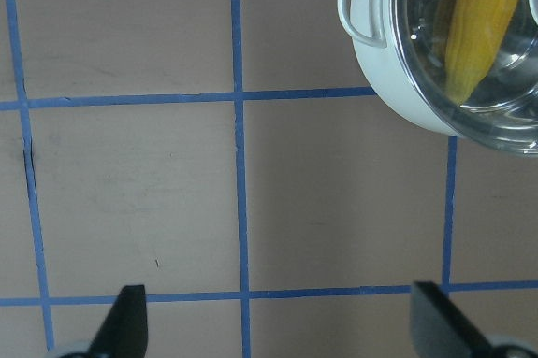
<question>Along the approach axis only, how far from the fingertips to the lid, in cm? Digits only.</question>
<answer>24.6</answer>
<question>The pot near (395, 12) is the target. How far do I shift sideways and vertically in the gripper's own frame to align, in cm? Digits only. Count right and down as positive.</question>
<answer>10.8, -13.6</answer>
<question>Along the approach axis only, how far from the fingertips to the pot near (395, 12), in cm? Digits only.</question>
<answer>19.1</answer>
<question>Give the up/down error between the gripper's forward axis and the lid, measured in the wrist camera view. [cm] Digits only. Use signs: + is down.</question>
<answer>-15.0</answer>
